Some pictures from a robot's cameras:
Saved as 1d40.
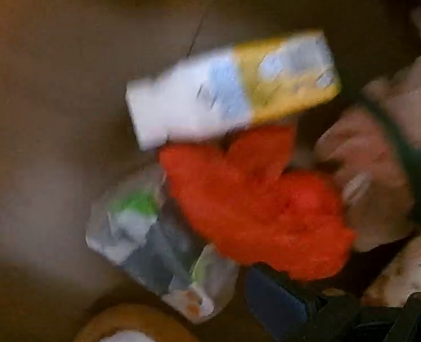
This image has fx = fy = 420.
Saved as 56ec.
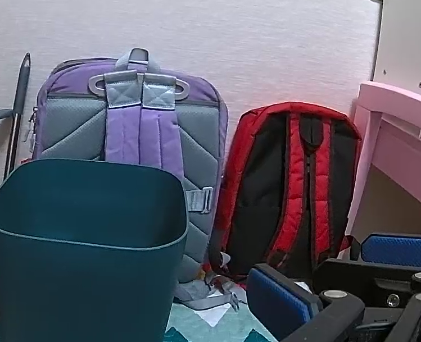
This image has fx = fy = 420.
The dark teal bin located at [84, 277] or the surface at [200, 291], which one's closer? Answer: The dark teal bin located at [84, 277].
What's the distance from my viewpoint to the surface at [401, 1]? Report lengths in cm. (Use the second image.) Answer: 73.5 cm.
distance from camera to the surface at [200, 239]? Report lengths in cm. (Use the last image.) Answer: 74.5 cm.
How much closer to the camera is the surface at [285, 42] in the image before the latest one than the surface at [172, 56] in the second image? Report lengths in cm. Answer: 52.8 cm.
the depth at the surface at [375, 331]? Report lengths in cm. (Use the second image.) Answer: 8.9 cm.
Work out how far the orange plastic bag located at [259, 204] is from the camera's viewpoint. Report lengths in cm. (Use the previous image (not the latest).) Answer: 25.9 cm.
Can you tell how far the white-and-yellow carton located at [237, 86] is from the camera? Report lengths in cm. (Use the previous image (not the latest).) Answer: 24.4 cm.
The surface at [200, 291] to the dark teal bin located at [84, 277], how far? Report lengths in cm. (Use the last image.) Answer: 41.9 cm.
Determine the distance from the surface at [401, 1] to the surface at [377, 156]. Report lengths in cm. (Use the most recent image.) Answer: 31.4 cm.
